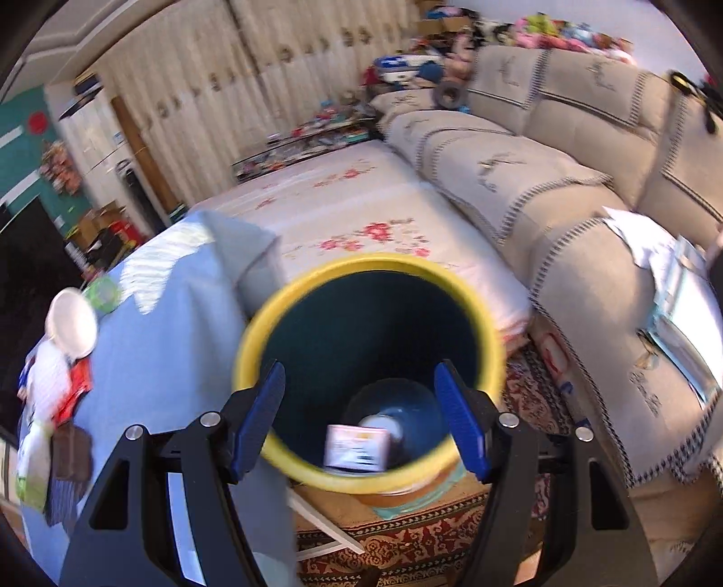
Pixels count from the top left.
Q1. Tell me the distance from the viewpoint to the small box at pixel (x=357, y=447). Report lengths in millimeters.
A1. In this image, the depth of the small box at pixel (x=357, y=447) is roughly 213 mm.

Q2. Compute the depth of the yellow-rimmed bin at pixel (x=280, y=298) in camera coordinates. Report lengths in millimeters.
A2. From the viewpoint of this photo, the yellow-rimmed bin at pixel (x=280, y=298) is 289 mm away.

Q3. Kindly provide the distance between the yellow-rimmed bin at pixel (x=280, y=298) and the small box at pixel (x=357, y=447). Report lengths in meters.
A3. Measured in 3D, the distance from the yellow-rimmed bin at pixel (x=280, y=298) to the small box at pixel (x=357, y=447) is 0.169 m.

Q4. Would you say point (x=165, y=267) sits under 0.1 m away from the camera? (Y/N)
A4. N.

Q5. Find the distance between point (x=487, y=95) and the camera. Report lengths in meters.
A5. Relative to the camera, point (x=487, y=95) sits at a depth of 1.229 m.

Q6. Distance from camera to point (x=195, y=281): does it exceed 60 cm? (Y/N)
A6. N.

